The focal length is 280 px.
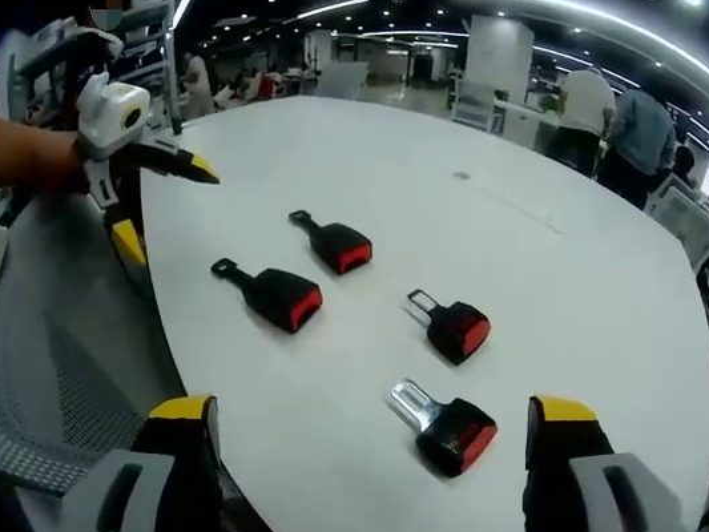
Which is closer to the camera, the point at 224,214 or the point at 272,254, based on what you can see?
the point at 272,254

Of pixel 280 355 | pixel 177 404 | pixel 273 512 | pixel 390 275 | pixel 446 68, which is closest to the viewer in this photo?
pixel 177 404

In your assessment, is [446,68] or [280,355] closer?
[280,355]

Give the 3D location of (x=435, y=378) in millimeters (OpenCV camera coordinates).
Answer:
(77, 106, 245)

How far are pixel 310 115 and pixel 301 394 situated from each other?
49.31 inches

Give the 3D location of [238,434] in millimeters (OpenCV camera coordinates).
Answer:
(-99, 140, 193)

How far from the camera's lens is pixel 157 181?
62.8 cm

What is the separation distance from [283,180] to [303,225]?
209mm

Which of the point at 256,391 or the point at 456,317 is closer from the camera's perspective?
the point at 256,391

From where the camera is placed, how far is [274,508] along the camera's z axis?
14.6 cm

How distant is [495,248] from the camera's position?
42.1 cm

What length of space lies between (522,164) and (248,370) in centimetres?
102.8

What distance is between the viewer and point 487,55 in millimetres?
3245

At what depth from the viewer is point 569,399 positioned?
21.3 cm

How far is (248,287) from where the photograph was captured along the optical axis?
298 mm

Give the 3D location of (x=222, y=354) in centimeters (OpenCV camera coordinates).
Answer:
(-13.4, 8.8, 25.4)

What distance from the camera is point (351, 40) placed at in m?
4.49

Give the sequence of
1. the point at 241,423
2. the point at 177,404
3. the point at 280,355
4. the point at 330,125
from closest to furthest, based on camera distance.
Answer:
the point at 177,404 → the point at 241,423 → the point at 280,355 → the point at 330,125

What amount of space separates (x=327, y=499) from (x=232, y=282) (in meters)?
0.27

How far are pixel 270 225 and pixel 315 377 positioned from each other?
0.910ft

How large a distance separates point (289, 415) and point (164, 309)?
21.5 centimetres

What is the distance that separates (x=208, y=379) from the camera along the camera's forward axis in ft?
0.76

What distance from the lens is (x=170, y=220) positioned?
0.46 metres
